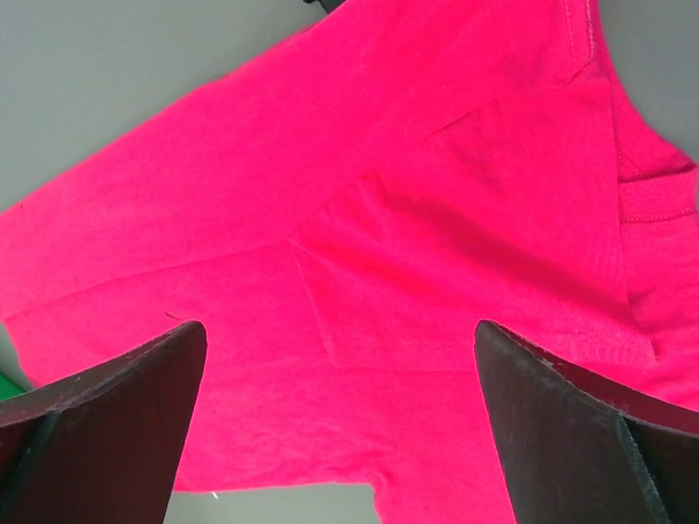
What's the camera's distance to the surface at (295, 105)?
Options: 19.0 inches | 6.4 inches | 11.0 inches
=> 11.0 inches
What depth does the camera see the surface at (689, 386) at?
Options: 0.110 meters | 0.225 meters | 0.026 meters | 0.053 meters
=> 0.225 meters
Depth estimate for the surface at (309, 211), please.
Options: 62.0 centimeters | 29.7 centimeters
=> 29.7 centimeters
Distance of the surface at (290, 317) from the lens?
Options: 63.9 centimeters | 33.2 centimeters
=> 33.2 centimeters
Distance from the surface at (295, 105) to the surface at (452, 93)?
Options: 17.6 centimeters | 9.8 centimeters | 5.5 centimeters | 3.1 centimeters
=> 9.8 centimeters
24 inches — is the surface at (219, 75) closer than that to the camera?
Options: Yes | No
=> Yes
